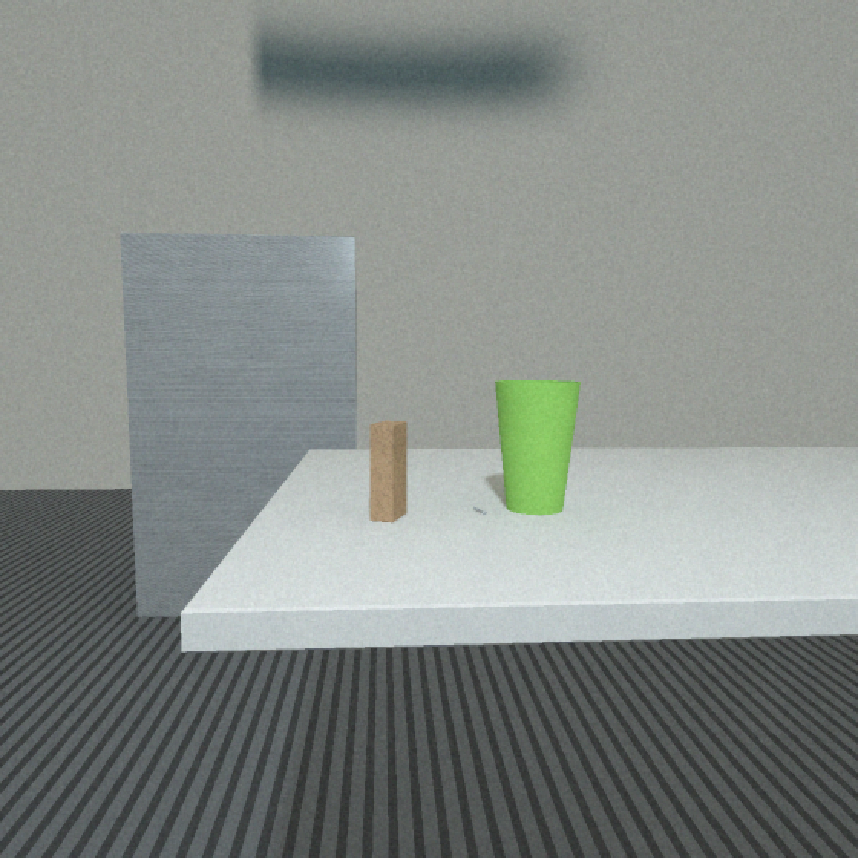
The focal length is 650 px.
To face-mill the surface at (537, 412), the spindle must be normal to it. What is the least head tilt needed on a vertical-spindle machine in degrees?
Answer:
84°
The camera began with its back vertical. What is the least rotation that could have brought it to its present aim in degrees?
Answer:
6°
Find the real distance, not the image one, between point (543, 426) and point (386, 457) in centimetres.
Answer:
16.3 centimeters
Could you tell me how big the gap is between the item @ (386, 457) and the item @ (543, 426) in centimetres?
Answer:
10.1 centimeters
